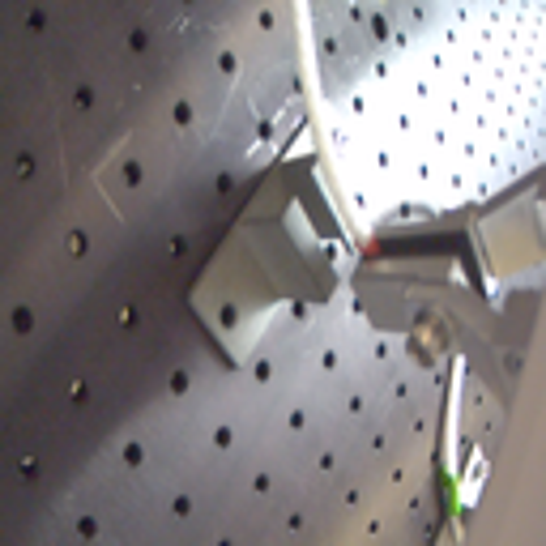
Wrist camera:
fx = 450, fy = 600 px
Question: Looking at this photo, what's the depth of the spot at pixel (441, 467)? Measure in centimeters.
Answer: 24.6 cm

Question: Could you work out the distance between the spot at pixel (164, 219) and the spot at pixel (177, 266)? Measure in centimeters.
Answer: 1.3 cm

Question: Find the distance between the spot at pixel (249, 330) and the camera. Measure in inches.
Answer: 6.4 in

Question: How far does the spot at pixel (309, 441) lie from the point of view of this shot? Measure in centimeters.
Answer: 18.7 cm

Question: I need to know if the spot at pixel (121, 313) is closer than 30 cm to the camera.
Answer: yes

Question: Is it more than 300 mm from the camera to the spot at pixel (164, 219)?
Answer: no

